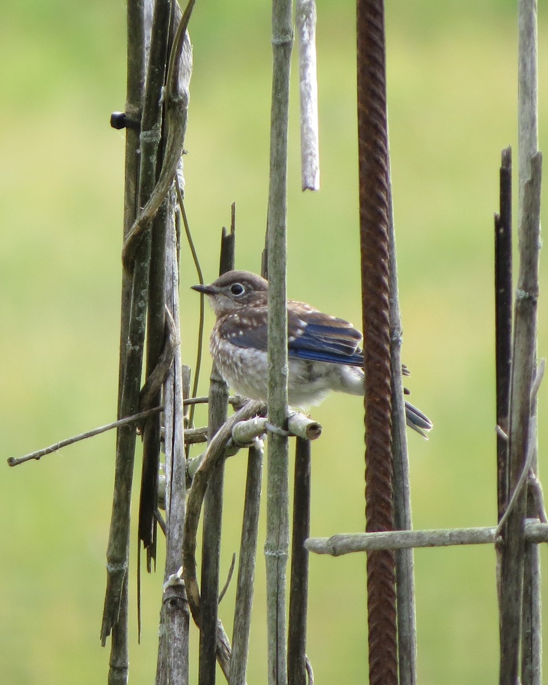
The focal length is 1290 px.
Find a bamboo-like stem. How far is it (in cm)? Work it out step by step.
Position in the image: (125, 292)
Edges: (116, 681), (135, 0)
Apparent size = sqrt((135 - 116)^2 + (681 - 0)^2) = 681 px
True size ≈ 35.4 cm
Distance from the camera = focal length * true size / apparent size = 1290 * 35.4 / 681 = 67.1 cm
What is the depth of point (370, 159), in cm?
55.2
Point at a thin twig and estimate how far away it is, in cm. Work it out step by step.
Position in the image: (195, 511)
Edges: (224, 671), (249, 402)
Apparent size = sqrt((249 - 224)^2 + (671 - 402)^2) = 270 px
True size ≈ 13.7 cm
Distance from the camera = focal length * true size / apparent size = 1290 * 13.7 / 270 = 65.5 cm
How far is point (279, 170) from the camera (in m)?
0.565
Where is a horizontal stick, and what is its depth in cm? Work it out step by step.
Position in the image: (83, 437)
Edges: (7, 464), (162, 407)
Apparent size = sqrt((162 - 7)^2 + (464 - 407)^2) = 165 px
True size ≈ 8.6 cm
Distance from the camera = focal length * true size / apparent size = 1290 * 8.6 / 165 = 67.2 cm
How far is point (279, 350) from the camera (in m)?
0.578
